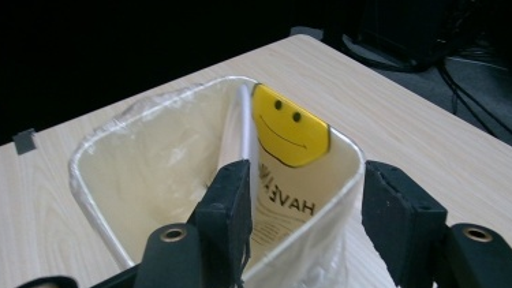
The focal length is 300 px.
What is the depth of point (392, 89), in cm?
50.0
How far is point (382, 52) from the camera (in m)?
1.753
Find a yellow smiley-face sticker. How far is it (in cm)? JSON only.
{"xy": [291, 131], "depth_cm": 24.2}
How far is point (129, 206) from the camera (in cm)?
24.5
